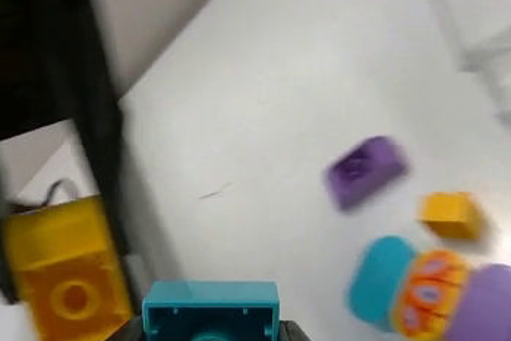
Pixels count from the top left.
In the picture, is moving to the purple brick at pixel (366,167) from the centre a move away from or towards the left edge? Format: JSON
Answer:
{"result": "away from"}
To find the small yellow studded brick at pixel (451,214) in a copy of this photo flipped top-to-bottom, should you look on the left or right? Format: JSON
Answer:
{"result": "right"}
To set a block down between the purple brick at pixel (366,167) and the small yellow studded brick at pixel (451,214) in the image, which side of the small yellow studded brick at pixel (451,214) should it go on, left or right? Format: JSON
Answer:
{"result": "left"}
